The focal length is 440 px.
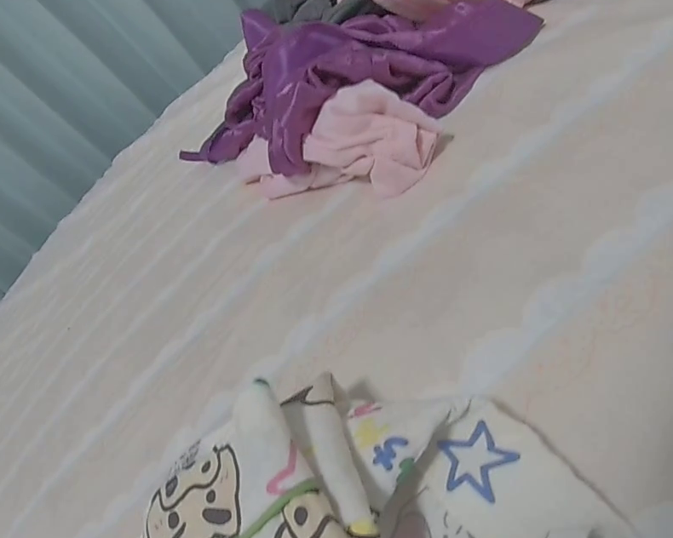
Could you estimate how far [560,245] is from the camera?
15.6cm

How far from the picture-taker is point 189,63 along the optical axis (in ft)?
4.386

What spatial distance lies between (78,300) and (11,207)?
3.646 feet

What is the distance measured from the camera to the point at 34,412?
0.374 metres

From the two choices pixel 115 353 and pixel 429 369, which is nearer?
pixel 429 369

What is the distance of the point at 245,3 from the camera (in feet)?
4.490

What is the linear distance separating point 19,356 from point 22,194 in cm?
98.3

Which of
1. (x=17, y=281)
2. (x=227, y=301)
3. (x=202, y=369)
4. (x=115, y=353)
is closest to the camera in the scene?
(x=202, y=369)

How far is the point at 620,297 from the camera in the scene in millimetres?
128

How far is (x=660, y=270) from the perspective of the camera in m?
0.126

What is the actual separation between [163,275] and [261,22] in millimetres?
228

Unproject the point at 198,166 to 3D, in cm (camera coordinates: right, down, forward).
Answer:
(-15.5, -12.0, 50.6)

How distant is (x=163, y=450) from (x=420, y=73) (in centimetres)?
25.8

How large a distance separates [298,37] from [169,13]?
1223 millimetres

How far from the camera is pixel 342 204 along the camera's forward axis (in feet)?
0.854

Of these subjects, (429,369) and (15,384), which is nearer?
(429,369)

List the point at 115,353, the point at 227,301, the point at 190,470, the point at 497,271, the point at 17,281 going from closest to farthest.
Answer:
the point at 190,470, the point at 497,271, the point at 227,301, the point at 115,353, the point at 17,281

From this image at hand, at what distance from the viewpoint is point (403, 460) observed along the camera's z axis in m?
0.122

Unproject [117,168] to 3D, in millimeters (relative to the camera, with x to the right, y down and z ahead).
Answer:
(-489, -241, 964)

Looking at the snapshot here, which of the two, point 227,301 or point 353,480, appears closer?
point 353,480

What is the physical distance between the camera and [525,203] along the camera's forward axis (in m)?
0.181

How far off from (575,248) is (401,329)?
0.073 metres

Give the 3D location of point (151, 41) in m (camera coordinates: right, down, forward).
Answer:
(-0.549, -0.705, 1.267)
